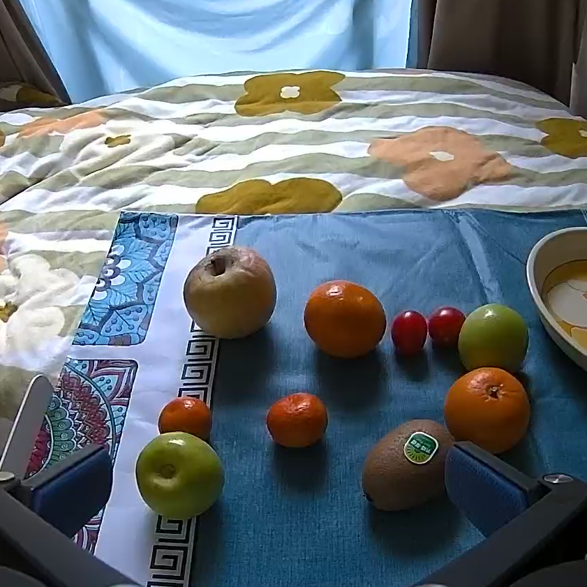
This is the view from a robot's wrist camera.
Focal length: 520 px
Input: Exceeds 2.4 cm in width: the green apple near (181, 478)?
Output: yes
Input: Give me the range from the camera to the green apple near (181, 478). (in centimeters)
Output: 29.0 cm
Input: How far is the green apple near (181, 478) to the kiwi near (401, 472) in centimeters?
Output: 12.9 cm
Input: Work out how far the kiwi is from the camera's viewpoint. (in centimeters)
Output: 29.5 cm
